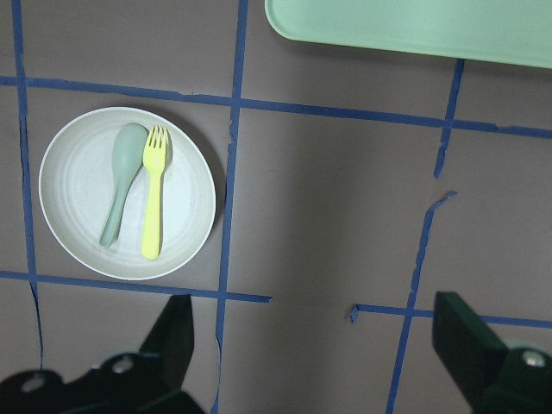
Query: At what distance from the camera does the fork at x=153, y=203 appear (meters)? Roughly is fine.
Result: It's about 0.46 meters away.
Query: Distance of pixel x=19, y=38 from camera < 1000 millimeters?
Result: Yes
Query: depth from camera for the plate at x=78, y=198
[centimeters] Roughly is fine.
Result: 47 centimeters from the camera.
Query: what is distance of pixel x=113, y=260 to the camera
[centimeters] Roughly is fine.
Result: It's about 50 centimeters away.
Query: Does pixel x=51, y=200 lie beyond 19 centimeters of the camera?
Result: Yes
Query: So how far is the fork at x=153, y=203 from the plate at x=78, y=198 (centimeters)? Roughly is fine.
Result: 9 centimeters or so.
